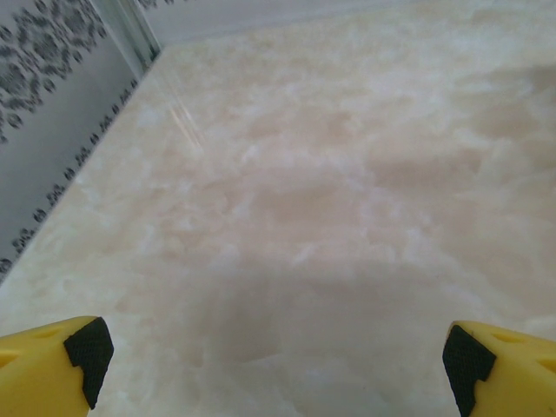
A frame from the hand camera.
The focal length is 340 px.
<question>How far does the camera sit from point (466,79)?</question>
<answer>10.3 inches</answer>
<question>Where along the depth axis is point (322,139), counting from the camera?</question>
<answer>10.3 inches</answer>
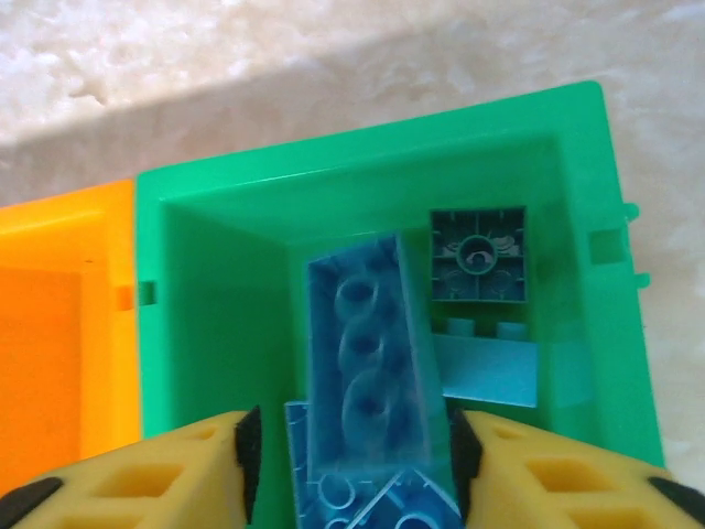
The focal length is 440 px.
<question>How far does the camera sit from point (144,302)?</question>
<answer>4.7 inches</answer>
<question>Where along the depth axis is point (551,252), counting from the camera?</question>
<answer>4.6 inches</answer>
